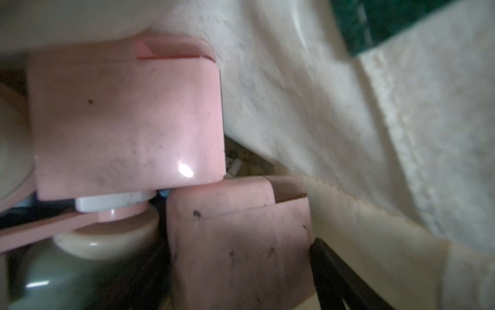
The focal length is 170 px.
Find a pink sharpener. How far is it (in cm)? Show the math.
Pixel: (239, 242)
Opposite edges: (169, 246), (312, 241)
Size in the image = √((312 - 169)² + (246 - 241)²) = 143 px
Physical size ≈ 7.2 cm
Depth = focal length · physical size / size in the image = 170 · 7.2 / 143 = 8.6 cm
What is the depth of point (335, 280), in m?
0.072
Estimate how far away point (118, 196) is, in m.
0.075
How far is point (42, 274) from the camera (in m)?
0.068
